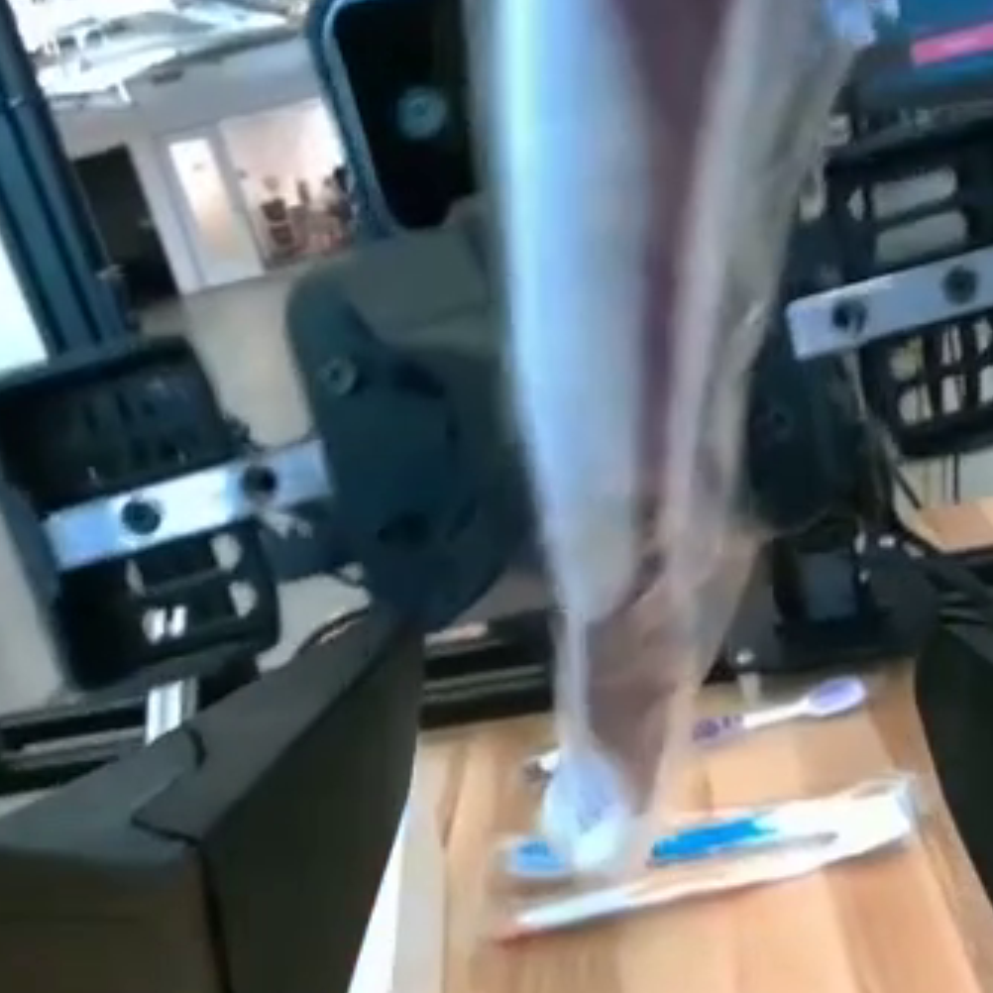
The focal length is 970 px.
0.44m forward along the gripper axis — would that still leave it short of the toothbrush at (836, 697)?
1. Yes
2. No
2
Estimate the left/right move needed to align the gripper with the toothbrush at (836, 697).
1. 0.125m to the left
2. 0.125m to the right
2
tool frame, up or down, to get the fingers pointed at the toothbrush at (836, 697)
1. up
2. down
2
